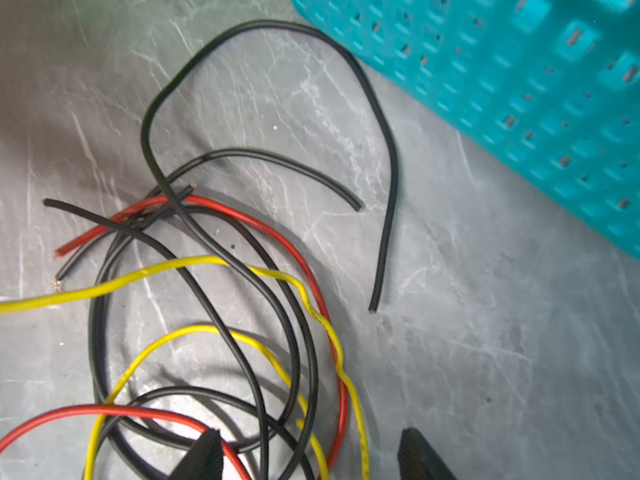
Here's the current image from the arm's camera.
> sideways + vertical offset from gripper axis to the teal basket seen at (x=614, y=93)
Right: 65mm and up: 89mm.
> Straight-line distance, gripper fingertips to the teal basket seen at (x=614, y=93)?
111mm.
